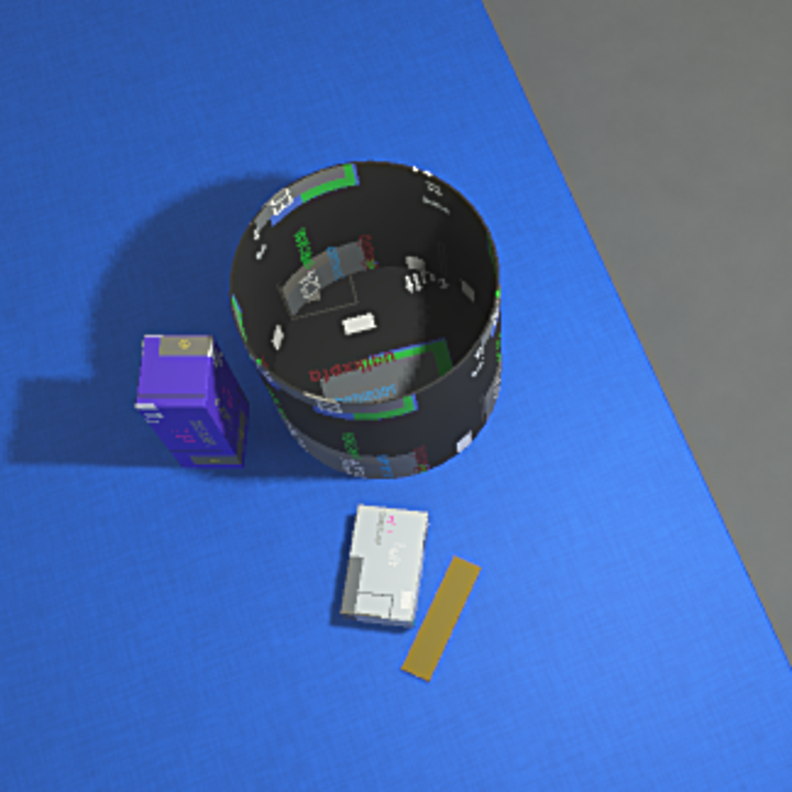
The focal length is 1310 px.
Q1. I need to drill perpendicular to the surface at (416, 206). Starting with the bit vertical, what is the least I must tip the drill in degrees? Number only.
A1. 90

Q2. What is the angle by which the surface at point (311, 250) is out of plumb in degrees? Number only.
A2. 0

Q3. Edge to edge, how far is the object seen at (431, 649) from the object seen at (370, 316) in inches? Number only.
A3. 3

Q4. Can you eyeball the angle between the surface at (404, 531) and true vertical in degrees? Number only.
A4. 90

